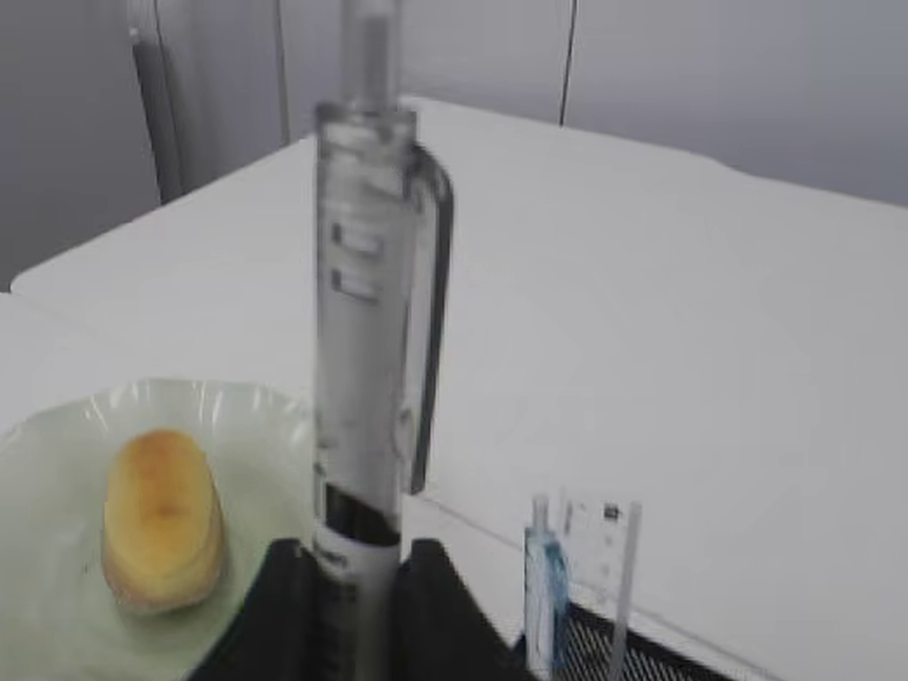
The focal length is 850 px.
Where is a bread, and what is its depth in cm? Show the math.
Pixel: (164, 521)
Edges: (105, 521), (222, 521)
Apparent span = 222 − 105 = 117 px
Real span ≈ 5.6 cm
Distance from the camera = focal length × real span ÷ apparent span = 850 × 5.6 ÷ 117 = 40.7 cm
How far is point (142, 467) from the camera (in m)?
0.441
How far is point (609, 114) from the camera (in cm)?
101.2
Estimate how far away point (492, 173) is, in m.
0.907
